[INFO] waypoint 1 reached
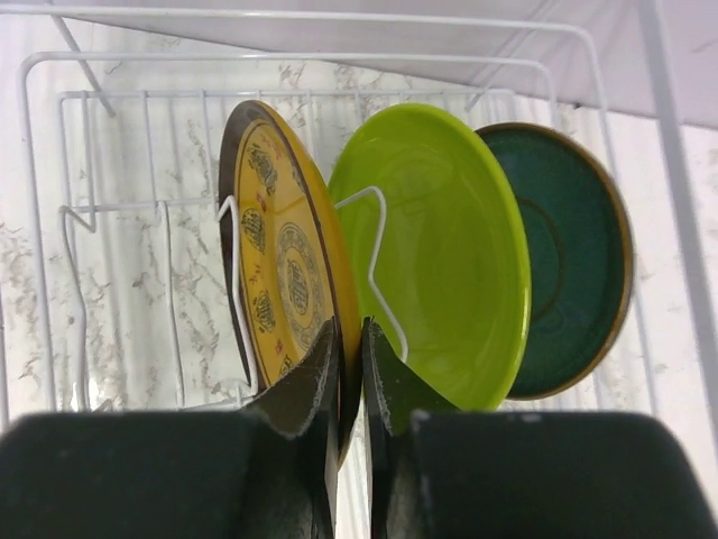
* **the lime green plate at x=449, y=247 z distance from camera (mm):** 175
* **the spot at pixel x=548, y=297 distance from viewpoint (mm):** 202
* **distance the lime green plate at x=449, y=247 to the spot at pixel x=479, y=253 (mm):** 17
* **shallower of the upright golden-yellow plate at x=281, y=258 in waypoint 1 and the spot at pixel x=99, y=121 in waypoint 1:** upright golden-yellow plate at x=281, y=258 in waypoint 1
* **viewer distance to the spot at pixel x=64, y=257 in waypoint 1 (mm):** 240
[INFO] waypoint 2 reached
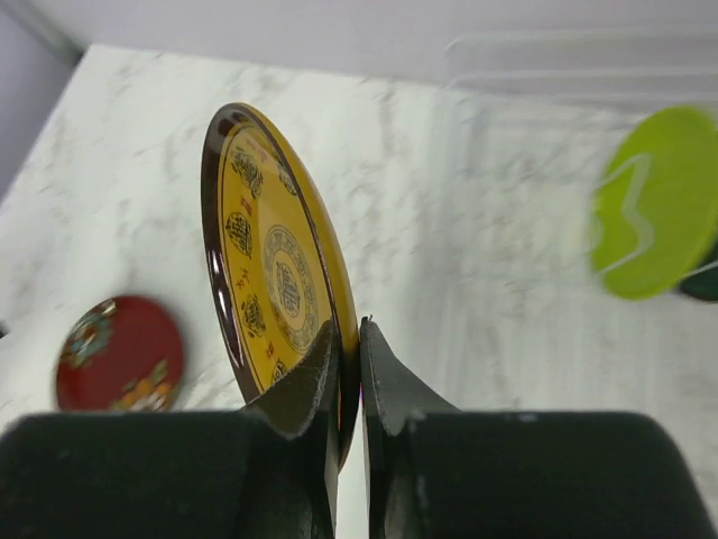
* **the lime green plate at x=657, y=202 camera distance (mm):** 322
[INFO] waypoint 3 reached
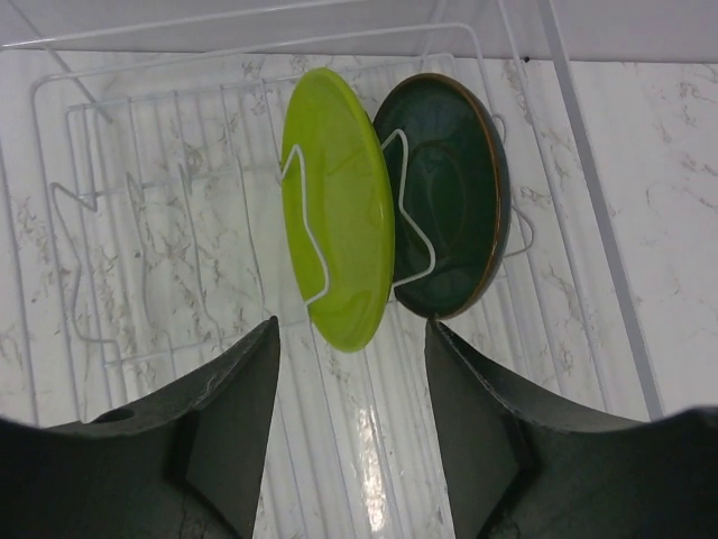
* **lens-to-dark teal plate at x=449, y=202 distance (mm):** 230
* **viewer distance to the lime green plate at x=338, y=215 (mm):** 217
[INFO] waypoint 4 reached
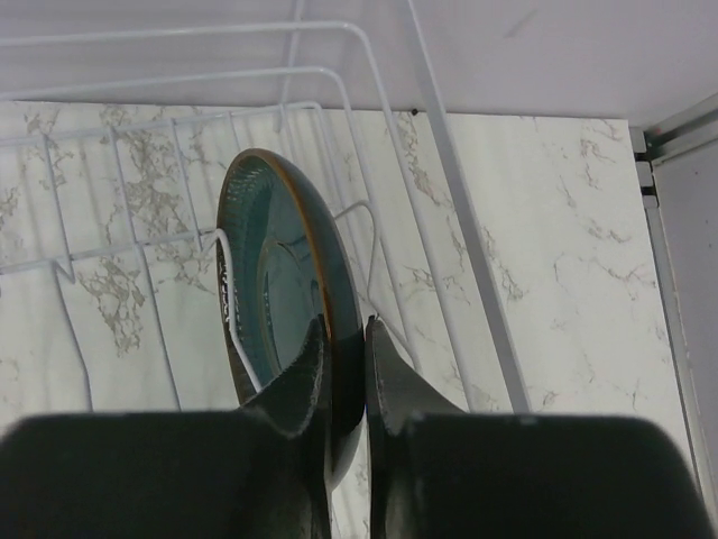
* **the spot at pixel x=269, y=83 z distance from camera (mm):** 244
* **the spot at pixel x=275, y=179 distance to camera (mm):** 168
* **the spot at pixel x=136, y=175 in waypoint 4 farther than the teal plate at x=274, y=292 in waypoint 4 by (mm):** 39
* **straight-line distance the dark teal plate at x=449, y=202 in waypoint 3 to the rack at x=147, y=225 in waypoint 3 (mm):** 211
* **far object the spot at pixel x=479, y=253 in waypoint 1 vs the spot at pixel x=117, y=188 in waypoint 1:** spot at pixel x=117, y=188 in waypoint 1
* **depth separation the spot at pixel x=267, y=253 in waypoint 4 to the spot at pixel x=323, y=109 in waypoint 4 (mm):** 73
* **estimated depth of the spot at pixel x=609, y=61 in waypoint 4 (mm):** 265
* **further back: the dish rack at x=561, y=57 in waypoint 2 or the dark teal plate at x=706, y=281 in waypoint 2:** dish rack
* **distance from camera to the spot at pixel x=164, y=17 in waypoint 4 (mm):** 183
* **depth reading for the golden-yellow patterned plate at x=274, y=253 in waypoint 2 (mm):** 199
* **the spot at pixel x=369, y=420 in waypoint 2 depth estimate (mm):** 72
